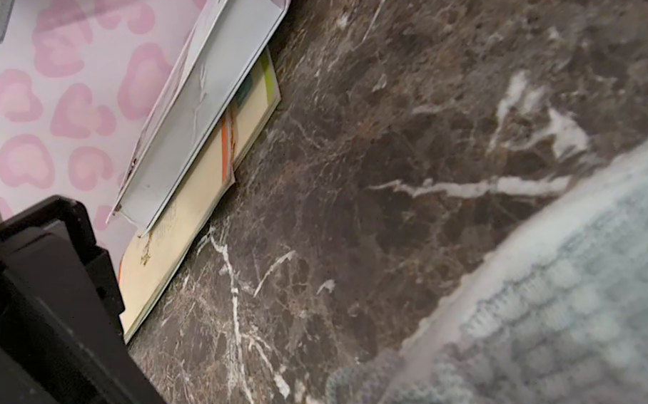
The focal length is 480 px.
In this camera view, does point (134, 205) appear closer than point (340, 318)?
No

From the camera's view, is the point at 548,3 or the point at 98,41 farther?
the point at 98,41

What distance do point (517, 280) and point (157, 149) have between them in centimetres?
38.1

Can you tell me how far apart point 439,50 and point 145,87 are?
0.468 m

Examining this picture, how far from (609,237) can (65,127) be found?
61.4cm

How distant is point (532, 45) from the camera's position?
0.661 ft

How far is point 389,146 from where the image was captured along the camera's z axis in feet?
0.801

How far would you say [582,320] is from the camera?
4.39 inches

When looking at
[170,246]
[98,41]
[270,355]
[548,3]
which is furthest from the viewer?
[98,41]

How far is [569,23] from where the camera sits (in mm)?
193

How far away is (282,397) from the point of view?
0.751 ft

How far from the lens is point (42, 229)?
0.131 metres

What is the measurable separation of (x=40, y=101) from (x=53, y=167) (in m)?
0.079

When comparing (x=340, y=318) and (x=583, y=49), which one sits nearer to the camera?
(x=583, y=49)

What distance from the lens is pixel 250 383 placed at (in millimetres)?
254

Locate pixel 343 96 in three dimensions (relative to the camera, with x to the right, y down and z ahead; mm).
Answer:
(7, -54, 298)

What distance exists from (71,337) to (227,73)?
1.062 ft

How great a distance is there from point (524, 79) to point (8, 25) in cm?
57.0

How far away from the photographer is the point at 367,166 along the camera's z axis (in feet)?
0.822

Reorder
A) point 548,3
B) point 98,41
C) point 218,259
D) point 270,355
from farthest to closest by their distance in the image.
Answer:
point 98,41
point 218,259
point 270,355
point 548,3

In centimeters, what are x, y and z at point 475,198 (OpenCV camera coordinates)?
(5.1, 0.1, 19.1)

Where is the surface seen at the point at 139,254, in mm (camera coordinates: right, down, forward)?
(-209, 53, 515)

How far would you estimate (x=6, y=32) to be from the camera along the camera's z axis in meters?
0.477
